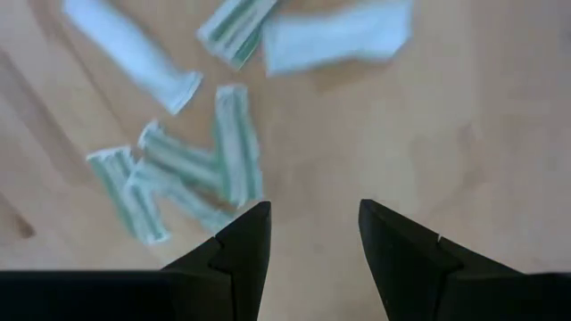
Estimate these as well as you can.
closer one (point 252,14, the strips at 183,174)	point 252,14
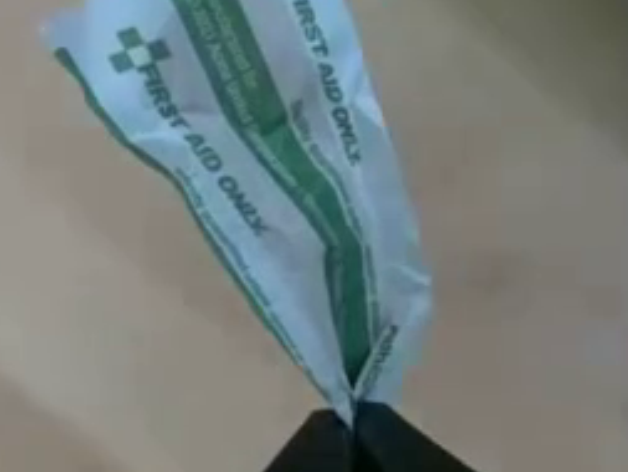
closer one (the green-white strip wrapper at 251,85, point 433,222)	the green-white strip wrapper at 251,85
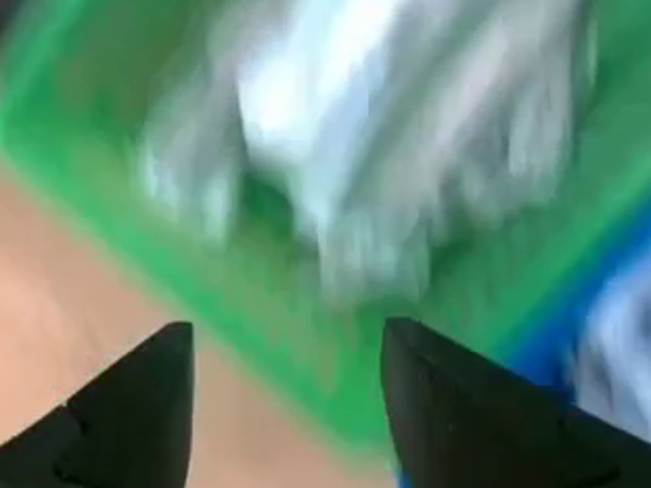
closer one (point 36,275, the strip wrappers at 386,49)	the strip wrappers at 386,49
